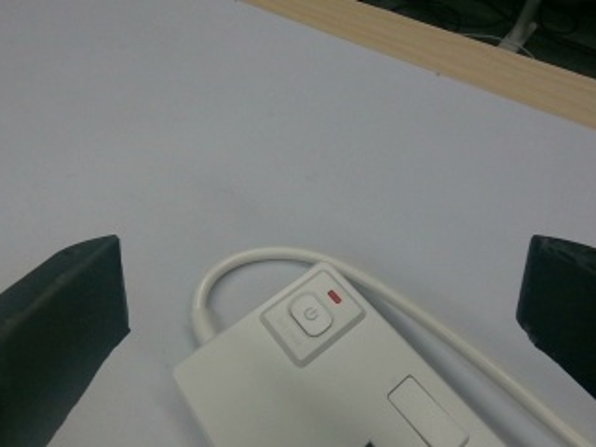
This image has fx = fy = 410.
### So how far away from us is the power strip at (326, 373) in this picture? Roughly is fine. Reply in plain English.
163 mm or so.

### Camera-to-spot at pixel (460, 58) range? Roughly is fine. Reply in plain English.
It's about 358 mm away.

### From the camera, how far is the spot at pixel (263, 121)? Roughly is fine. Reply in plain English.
I'd say 283 mm.

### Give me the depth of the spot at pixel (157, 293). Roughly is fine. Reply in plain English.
Its depth is about 207 mm.

